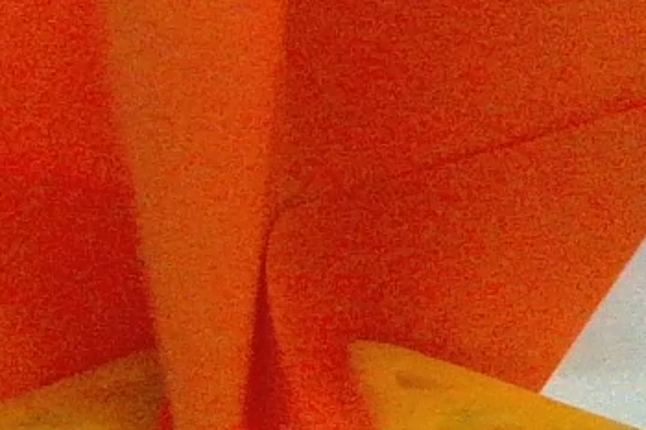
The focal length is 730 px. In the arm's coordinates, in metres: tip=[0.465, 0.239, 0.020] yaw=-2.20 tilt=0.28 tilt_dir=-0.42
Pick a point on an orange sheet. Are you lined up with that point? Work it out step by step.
Orange sheet: at (240, 23)
Spot straight below the gripper: (262, 383)
Offset right in the image ≈ -0.001 m
Offset up in the image ≈ 0.046 m
Image right, in the arm's axes = (cos(yaw), sin(yaw)) = (cos(-2.20), sin(-2.20)) = (-0.589, -0.808)
Image up, in the arm's axes = (-sin(yaw), cos(yaw)) = (0.808, -0.589)
Move = offset right · image right + offset up · image up = -0.001 · (-0.589, -0.808) + 0.046 · (0.808, -0.589) = (0.038, -0.026) m
Goal = tip + move = (0.465, 0.239) + (0.038, -0.026) = (0.503, 0.213) m
Length of the move = √(0.038² + (-0.026)²) = 0.046 m
Lined up (within 0.02 m)? 0.046 ≥ 0.02, so no
